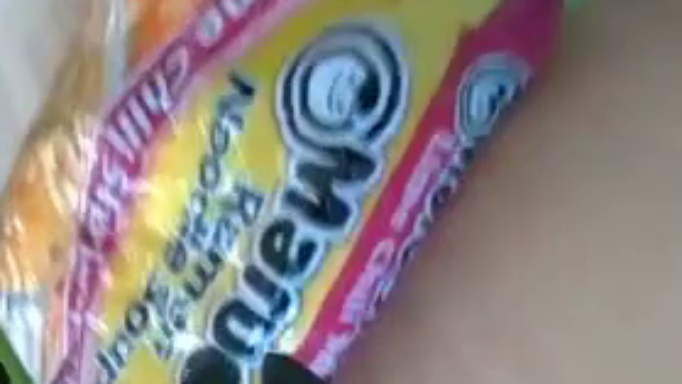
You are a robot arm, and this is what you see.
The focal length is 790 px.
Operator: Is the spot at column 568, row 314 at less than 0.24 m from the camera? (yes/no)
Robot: Yes
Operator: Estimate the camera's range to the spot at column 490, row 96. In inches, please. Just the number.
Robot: 5.3
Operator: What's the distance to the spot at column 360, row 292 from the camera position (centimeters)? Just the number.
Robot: 13.7
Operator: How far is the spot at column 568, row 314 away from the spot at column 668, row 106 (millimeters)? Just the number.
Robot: 34
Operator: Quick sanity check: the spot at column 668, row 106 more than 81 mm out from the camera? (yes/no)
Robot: Yes
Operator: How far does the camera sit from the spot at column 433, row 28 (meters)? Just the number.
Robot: 0.134
